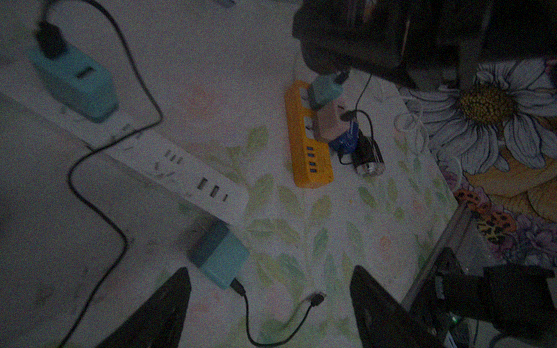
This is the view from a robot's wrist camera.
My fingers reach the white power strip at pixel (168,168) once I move 10.0cm to the left, 0.2cm up and 10.7cm forward.
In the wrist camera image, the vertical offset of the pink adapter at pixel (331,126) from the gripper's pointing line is 1.5cm up.
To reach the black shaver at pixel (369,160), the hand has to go right.
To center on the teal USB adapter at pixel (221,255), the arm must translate left.
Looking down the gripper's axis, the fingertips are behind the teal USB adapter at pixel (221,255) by 6.9cm.
